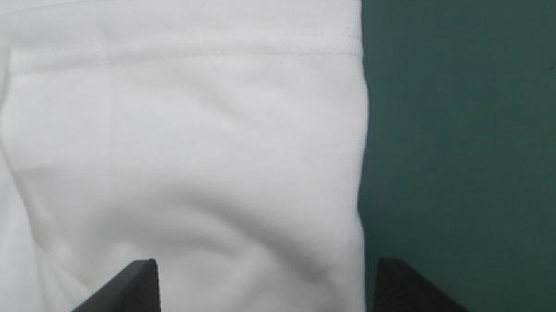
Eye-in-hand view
Q: How far must you still advance to be level with the T-shirt at (195,176)?
A: The gripper's remaining advance to be level with the T-shirt at (195,176) is 2.8 inches.
Q: need to line up on the T-shirt at (195,176), how much each way
A: Lining the jaws up with the T-shirt at (195,176) requires a translation of 1.1 inches to the left and 0.2 inches up.
